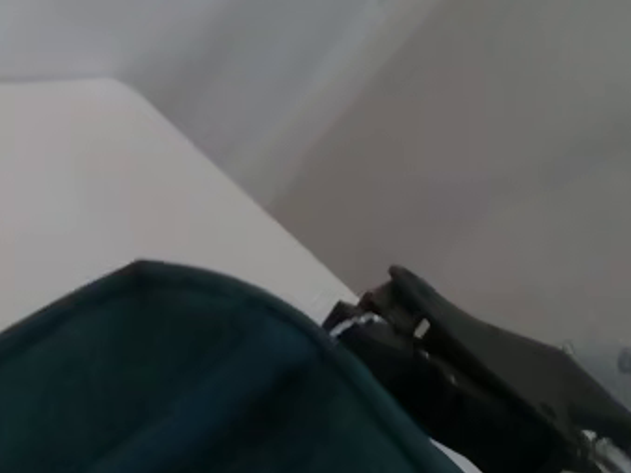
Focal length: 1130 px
1. Compared to point x=49, y=41, how much farther from the lens is point x=507, y=97? No need to be exact.
~1.0 m
2. Report the depth value at point x=628, y=6. No need to be exact.
~1.7 m
3. depth of point x=107, y=32
No need to be exact.
~0.8 m
